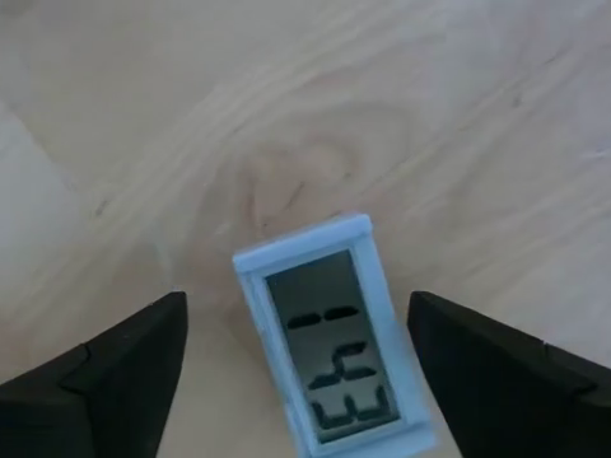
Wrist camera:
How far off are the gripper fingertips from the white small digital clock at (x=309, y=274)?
10 mm

